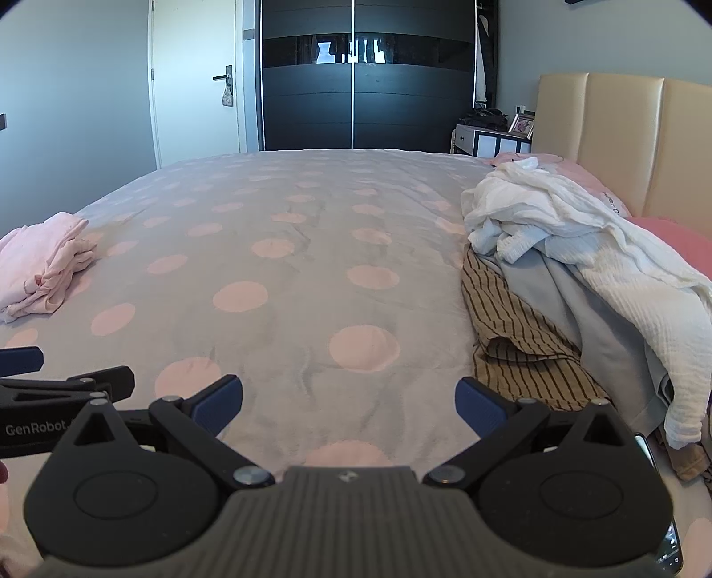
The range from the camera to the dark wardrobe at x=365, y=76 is two hundred one centimetres.
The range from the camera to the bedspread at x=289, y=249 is fifty-four centimetres.
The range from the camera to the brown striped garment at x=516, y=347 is thirty centimetres.
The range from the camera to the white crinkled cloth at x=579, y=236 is thirty-four centimetres.
